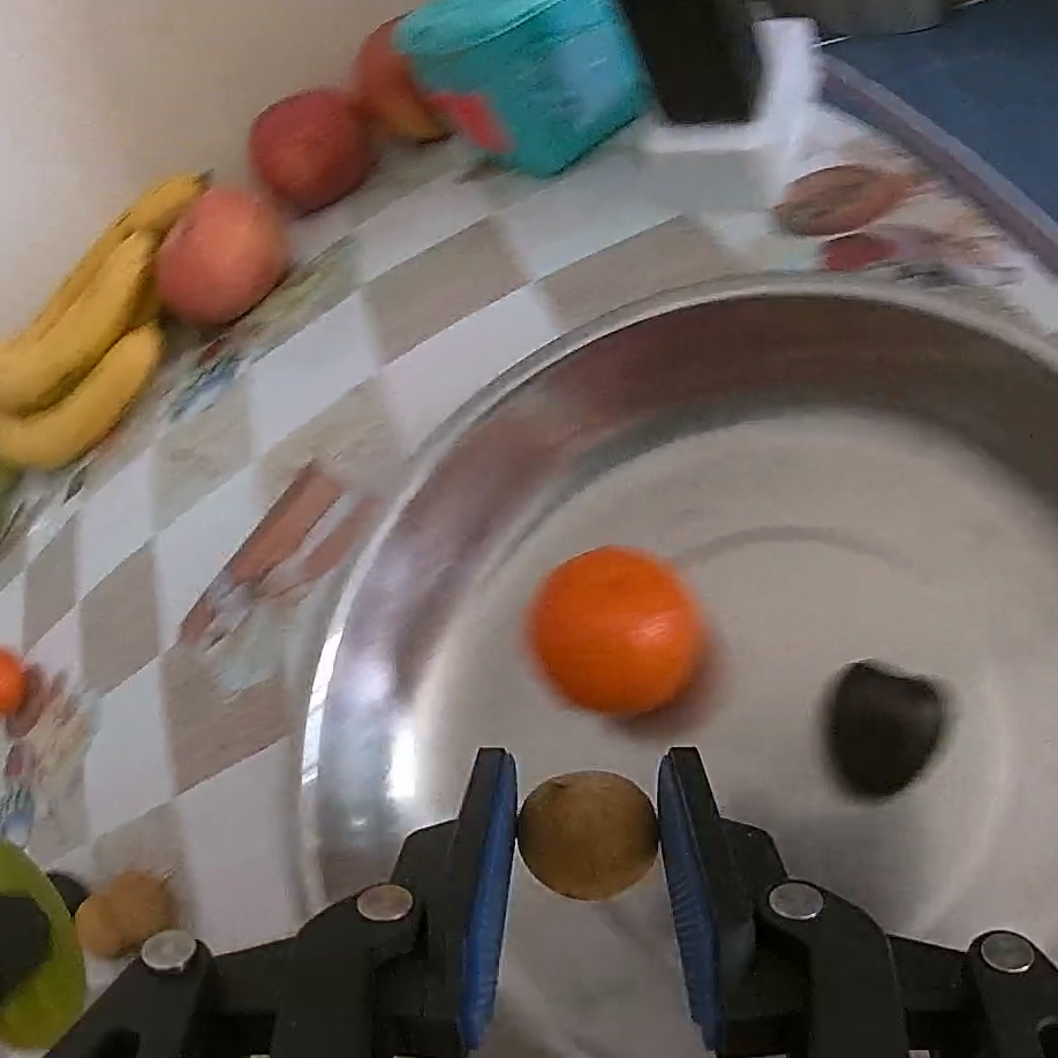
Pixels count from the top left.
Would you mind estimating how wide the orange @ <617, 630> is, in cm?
3.7 centimetres
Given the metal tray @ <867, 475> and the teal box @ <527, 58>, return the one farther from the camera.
the teal box
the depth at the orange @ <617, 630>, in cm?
15.2 centimetres
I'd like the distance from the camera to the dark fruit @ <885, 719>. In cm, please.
13.3 centimetres
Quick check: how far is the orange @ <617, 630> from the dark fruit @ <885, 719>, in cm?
6.0 centimetres
